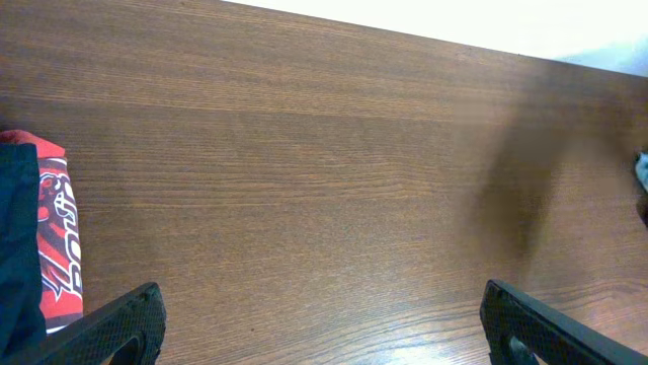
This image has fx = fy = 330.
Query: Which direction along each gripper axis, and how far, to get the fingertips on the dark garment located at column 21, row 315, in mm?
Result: 174 millimeters to the left, 79 millimeters down, 64 millimeters forward
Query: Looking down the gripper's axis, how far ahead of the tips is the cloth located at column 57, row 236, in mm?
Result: 123 millimeters
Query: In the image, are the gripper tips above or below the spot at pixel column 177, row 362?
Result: above
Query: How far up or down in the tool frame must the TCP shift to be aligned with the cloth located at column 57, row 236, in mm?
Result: 66 millimeters down
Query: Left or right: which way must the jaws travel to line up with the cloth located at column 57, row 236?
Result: left
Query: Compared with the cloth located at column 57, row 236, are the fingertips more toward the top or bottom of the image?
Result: bottom
